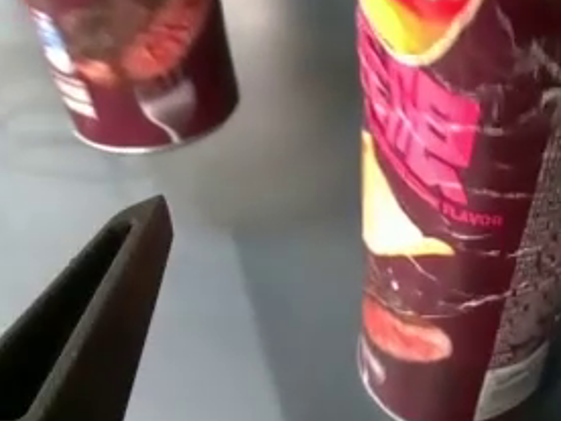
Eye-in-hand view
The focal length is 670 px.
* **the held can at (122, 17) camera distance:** 0.221 m
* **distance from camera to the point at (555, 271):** 0.156 m
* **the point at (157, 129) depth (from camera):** 0.252 m
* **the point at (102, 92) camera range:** 0.242 m
